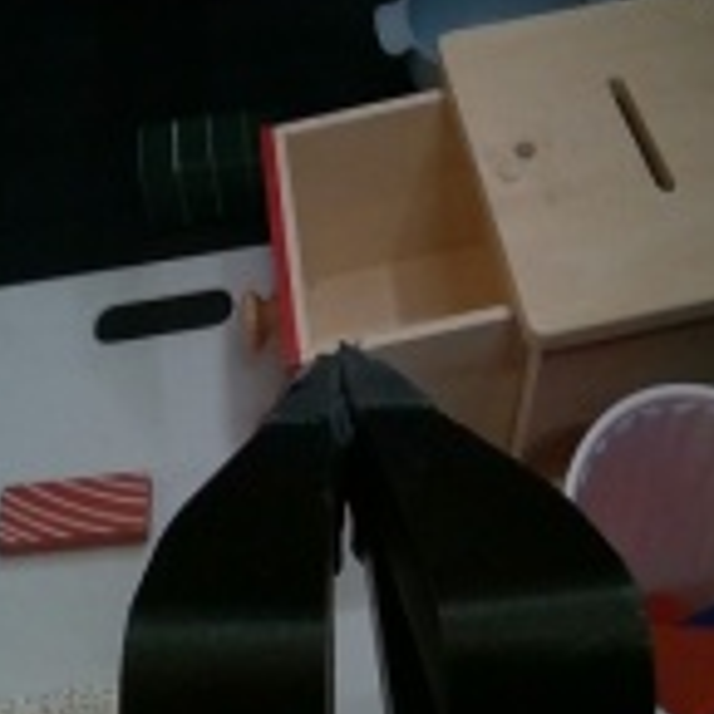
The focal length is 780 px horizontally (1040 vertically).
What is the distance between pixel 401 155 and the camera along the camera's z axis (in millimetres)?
393

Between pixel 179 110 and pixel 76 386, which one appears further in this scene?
pixel 179 110

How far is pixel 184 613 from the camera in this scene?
0.075 metres

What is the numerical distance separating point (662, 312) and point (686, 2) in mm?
154

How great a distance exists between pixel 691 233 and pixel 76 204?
36.5 cm

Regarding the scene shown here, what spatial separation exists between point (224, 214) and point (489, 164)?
198 mm

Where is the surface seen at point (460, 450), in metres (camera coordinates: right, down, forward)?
(0.013, 0.009, 0.103)

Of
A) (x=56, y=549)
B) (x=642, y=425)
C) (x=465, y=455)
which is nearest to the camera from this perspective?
(x=465, y=455)

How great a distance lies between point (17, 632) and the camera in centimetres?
35.1

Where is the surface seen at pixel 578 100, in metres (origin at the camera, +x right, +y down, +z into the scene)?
(0.100, -0.087, 0.354)

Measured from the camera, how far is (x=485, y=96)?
1.171 feet

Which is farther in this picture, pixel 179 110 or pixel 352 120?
pixel 179 110

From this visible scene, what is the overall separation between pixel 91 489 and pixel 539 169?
9.46 inches

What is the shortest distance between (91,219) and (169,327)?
0.311 ft

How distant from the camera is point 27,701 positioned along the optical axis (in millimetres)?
318

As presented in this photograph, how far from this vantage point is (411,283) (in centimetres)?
43.0

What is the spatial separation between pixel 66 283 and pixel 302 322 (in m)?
0.203

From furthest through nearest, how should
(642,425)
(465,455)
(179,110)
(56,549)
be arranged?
(179,110)
(56,549)
(642,425)
(465,455)

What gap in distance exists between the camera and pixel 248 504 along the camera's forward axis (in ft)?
0.300

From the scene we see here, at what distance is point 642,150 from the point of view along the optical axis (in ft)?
1.144

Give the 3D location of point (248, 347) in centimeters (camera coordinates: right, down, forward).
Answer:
(-6.1, -0.4, 43.3)

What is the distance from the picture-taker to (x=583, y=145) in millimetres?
341
